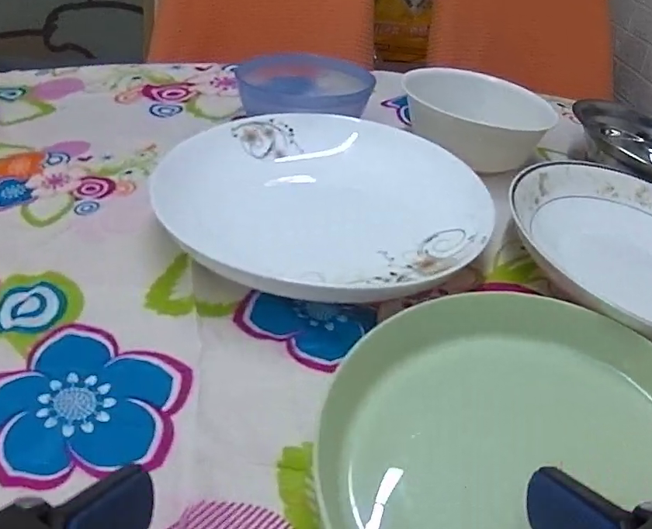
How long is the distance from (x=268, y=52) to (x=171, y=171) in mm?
669

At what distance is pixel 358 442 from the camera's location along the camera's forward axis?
0.203 meters

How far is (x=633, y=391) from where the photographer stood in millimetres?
236

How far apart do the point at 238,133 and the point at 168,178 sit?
2.70 inches

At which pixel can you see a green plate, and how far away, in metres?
(514,435), 0.214 metres

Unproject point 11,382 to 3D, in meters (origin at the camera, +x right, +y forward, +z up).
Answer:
(-0.131, 0.211, -0.045)

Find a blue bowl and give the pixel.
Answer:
(304,81)

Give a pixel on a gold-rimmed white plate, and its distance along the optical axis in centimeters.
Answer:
[639,248], 34.2 centimeters

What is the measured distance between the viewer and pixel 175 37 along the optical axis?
0.887 m

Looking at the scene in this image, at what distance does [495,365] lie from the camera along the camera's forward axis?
244mm

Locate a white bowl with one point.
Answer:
(475, 120)

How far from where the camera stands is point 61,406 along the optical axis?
0.671ft

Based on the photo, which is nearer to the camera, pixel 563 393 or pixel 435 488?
pixel 435 488

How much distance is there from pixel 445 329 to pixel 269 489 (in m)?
0.105

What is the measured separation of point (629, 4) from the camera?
1092mm

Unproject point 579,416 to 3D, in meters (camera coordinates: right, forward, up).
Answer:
(0.108, 0.224, -0.063)

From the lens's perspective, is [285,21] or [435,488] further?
[285,21]

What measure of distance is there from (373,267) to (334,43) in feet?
2.289

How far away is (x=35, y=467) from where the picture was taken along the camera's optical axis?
0.181m

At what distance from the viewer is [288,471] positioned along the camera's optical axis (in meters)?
0.194
